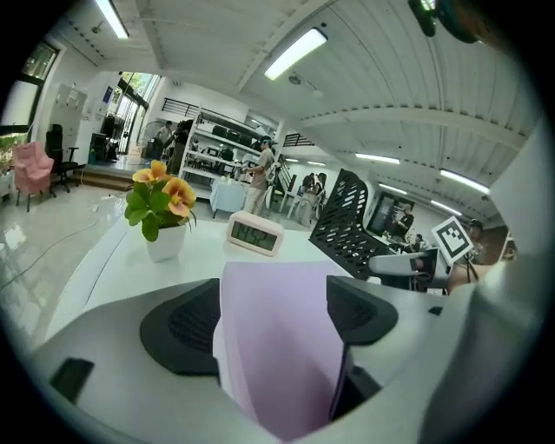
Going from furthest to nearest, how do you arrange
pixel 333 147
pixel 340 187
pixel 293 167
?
pixel 293 167, pixel 333 147, pixel 340 187

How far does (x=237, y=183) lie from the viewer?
7.274 ft

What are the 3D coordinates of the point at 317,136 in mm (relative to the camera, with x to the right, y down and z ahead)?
(1287, -2710, 3619)

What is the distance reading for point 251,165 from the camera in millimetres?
2884

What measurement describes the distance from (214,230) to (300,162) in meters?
6.166

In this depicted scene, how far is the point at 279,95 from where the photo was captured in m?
2.218

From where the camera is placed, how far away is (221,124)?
2375mm

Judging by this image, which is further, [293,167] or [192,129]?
[293,167]

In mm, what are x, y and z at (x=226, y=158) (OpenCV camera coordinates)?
(-1104, -1363, 2529)

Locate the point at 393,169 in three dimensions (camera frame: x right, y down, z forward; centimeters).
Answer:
(387.3, -170.2, 335.2)

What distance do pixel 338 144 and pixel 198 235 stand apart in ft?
15.777

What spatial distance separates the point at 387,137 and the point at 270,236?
366.4cm

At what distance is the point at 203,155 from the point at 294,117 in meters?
2.644

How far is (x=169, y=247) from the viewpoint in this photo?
0.181m

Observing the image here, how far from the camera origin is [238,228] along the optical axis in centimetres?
29.9

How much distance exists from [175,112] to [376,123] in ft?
28.656

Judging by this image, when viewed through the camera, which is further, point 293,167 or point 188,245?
point 293,167

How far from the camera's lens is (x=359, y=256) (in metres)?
0.358

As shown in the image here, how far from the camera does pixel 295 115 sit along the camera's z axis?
297.0 centimetres

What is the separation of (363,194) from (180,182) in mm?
537

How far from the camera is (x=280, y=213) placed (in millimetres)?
4146

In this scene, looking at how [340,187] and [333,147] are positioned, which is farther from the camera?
[333,147]

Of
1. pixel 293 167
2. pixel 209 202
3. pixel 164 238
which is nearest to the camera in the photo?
pixel 164 238
